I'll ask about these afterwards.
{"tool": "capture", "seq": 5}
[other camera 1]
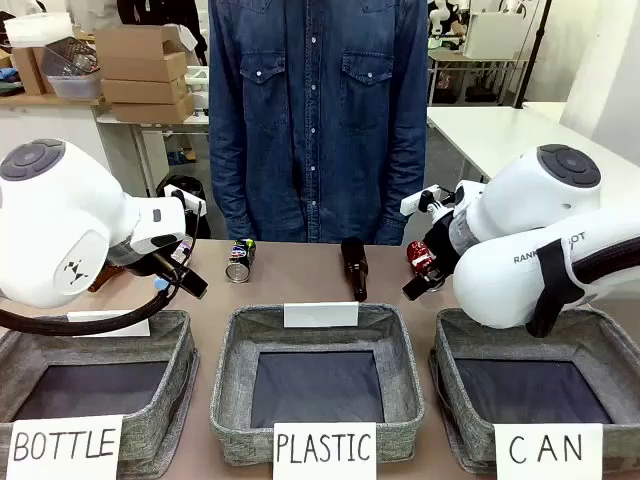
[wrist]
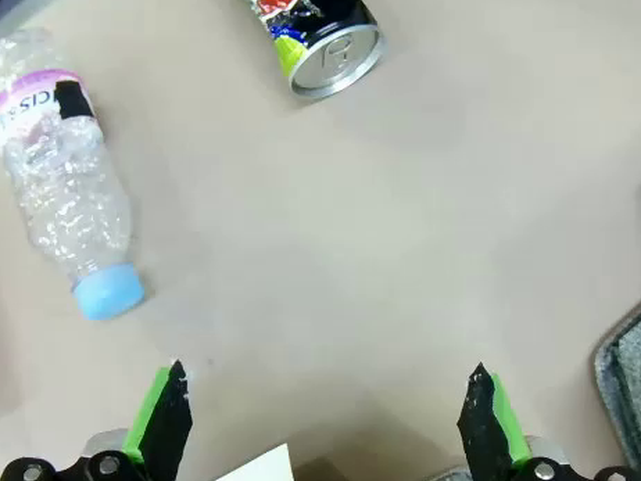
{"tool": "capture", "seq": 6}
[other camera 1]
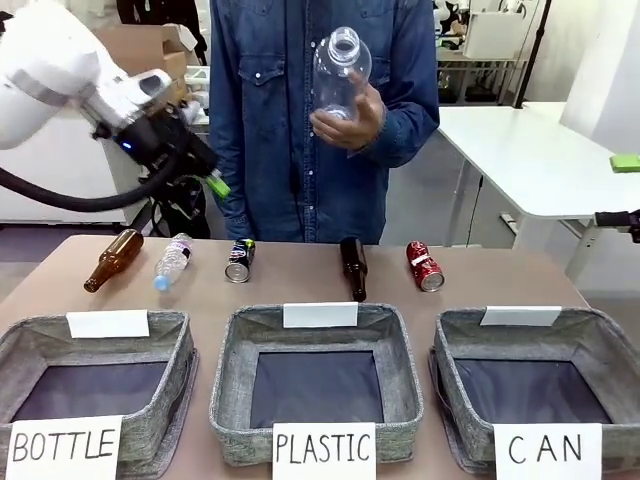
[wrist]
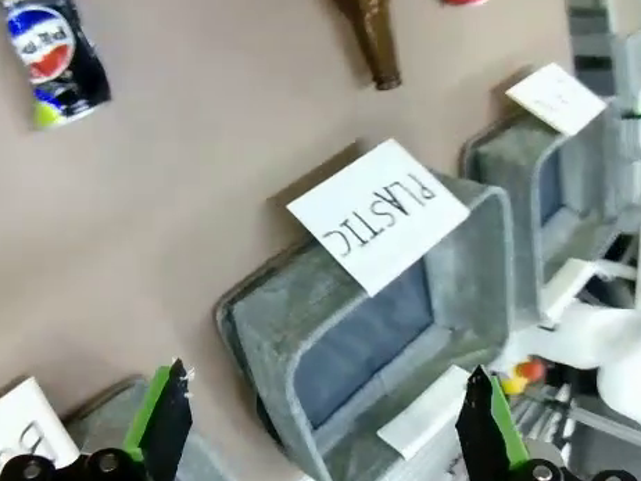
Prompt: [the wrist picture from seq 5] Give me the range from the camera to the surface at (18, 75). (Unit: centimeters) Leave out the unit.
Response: 22.3

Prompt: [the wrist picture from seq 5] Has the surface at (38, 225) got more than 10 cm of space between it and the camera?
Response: Yes.

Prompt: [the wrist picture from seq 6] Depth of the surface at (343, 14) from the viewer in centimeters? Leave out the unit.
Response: 42.1

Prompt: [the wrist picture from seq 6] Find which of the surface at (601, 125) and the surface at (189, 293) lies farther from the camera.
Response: surface at (601, 125)

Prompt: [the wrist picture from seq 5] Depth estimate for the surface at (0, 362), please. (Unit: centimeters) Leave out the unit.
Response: 25.5

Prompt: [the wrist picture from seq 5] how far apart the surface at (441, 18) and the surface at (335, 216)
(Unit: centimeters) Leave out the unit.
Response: 12.7

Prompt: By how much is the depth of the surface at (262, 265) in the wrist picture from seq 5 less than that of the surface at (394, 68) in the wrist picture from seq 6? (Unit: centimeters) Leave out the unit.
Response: 18.3

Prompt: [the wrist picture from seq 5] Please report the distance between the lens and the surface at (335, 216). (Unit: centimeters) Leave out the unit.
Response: 24.7

